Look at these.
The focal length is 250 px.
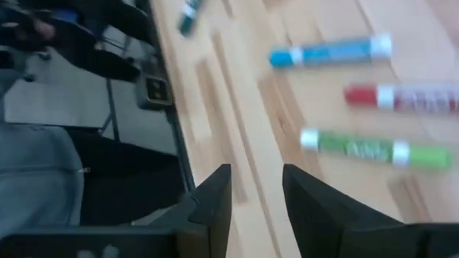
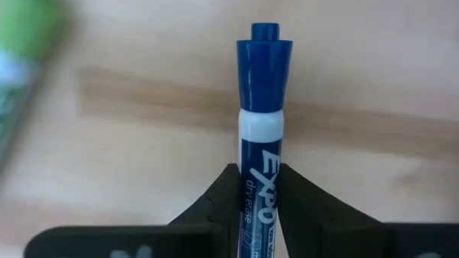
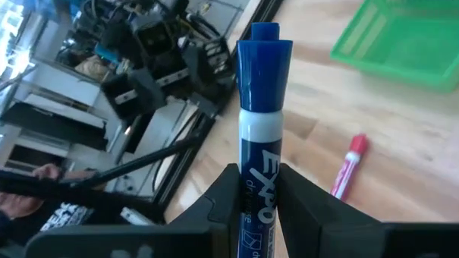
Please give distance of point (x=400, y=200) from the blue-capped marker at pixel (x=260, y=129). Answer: That's roughly 267 mm.
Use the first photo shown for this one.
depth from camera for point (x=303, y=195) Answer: Approximately 80 mm.
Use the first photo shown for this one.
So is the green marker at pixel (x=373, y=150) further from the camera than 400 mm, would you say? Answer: Nope.
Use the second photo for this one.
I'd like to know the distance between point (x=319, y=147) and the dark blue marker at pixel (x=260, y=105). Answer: They're about 46 mm apart.
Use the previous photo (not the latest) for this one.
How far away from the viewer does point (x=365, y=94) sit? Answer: It's roughly 100 mm from the lens.
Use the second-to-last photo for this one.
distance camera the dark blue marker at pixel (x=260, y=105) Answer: Maybe 79 mm.
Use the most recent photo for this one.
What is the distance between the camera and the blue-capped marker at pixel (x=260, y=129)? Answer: Close to 83 mm.
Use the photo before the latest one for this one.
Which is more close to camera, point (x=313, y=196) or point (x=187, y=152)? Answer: Going with point (x=313, y=196).
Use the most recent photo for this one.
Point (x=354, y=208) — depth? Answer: Roughly 65 mm.
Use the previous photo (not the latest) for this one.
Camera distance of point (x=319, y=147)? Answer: It's about 110 mm away.
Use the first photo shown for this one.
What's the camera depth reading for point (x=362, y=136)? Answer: Somewhere near 229 mm.
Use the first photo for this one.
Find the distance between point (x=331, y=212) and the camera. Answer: Its depth is about 63 mm.
